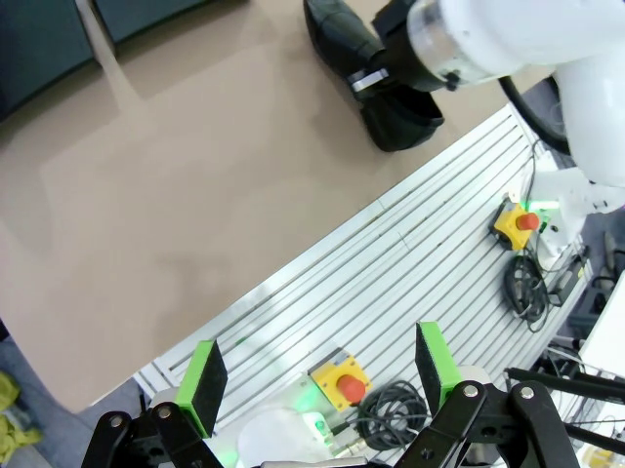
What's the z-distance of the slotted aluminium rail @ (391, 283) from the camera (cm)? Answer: Looks like 64.6 cm.
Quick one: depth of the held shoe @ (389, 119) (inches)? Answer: 16.5 in.
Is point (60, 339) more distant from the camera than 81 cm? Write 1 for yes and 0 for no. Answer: 0
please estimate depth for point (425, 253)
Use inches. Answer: The depth is 26.4 in.
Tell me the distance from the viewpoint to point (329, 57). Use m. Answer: Roughly 0.439 m from the viewpoint.
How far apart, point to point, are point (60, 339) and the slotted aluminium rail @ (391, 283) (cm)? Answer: 55.0 cm or so.
